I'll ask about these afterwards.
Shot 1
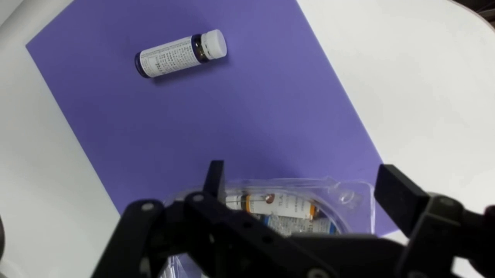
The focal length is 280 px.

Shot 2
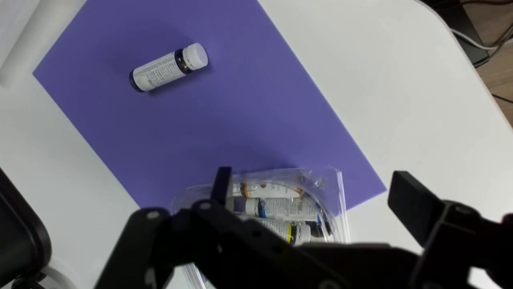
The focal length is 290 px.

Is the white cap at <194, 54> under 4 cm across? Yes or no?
yes
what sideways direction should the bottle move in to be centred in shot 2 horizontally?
right
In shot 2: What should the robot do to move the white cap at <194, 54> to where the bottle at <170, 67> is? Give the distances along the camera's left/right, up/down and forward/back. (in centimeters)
2.5 cm left, then 1.0 cm down, then 0.7 cm forward
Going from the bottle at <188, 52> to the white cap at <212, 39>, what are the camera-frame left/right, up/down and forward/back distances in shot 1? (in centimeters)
2.0 cm right, then 0.9 cm up, then 0.5 cm back
